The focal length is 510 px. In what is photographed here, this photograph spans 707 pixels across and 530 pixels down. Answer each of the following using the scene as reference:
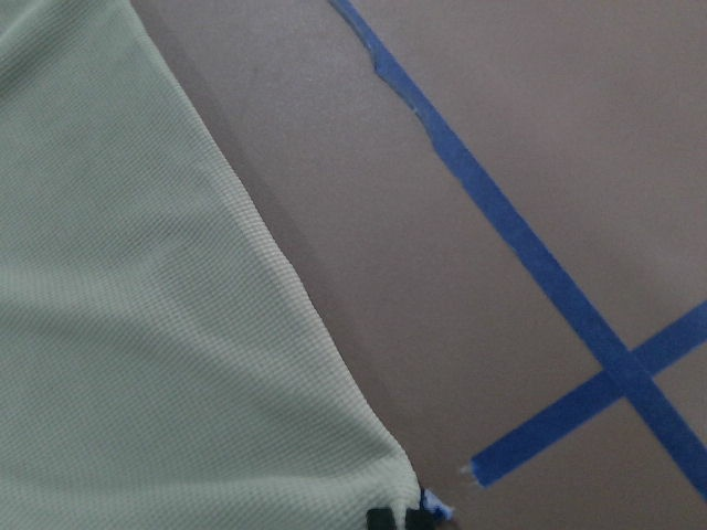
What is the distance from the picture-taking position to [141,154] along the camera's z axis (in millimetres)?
214

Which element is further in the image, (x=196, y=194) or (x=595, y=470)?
(x=196, y=194)

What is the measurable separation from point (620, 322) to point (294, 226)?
11.8cm

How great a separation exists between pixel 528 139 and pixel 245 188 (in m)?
0.108

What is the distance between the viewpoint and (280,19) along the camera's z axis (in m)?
0.215

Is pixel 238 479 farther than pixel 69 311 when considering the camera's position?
No

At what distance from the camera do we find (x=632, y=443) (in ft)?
0.520

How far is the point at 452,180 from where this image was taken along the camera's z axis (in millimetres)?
187

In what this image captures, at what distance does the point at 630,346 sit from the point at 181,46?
0.693ft

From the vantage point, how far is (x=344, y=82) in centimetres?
20.3

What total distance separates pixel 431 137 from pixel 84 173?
5.75 inches

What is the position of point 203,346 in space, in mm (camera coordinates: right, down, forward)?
(-55, 30, 185)

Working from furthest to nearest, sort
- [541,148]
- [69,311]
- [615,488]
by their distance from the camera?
[69,311]
[541,148]
[615,488]

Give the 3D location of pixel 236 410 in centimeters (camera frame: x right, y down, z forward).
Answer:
(-4.2, 5.2, 18.0)

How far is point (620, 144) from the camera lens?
178 mm

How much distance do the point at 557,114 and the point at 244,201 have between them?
0.119 meters

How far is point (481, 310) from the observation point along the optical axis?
175 millimetres

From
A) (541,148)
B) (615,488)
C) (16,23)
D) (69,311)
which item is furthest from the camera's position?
(16,23)

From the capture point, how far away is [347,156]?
7.73 inches

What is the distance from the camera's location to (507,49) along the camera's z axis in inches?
7.59

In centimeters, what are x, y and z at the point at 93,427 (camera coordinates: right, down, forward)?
(-9.9, 6.2, 19.3)

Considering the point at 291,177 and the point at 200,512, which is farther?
the point at 291,177

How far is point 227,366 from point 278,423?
28 millimetres
